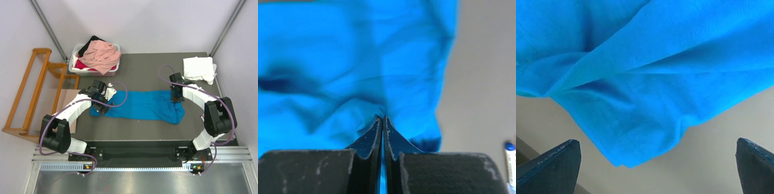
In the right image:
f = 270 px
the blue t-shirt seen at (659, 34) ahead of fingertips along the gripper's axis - 4.5 cm
